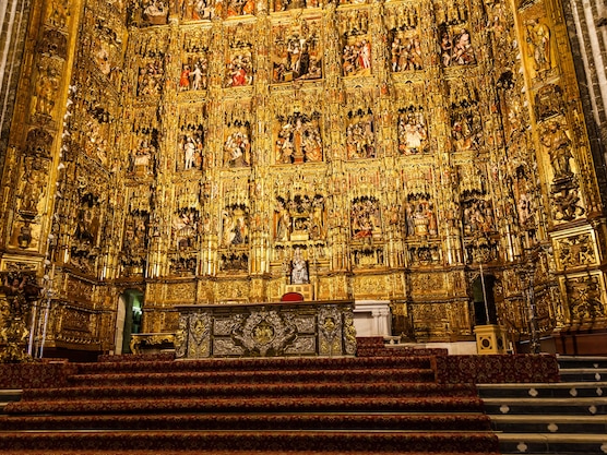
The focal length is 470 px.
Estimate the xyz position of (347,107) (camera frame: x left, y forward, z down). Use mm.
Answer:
(-1351, 14349, -3672)

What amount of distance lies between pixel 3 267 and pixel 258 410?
23.0ft

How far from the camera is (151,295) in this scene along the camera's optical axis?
43.6ft

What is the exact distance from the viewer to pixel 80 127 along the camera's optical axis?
12658mm

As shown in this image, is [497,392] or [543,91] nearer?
[497,392]

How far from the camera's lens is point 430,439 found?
458cm

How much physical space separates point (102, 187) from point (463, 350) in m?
10.9

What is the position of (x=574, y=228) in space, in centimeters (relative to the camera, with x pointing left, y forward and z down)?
(-512, 892, 2)

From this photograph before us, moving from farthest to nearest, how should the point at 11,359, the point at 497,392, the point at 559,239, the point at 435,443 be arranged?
the point at 559,239, the point at 11,359, the point at 497,392, the point at 435,443

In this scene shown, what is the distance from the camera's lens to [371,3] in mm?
14977

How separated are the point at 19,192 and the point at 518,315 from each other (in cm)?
1195

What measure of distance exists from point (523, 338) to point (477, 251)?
2.48 meters

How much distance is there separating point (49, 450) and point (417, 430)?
3.90 meters

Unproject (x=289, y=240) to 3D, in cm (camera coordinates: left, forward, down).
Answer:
(39, 1352, 38)

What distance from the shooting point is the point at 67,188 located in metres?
11.7

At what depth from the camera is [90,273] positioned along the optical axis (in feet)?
42.0

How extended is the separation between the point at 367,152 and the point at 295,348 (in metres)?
7.62

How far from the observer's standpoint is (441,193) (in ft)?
42.9

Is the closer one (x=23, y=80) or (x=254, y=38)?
(x=23, y=80)

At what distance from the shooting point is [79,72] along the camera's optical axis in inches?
502

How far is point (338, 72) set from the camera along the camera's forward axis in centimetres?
1442

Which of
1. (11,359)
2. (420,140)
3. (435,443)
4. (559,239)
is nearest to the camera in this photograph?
(435,443)
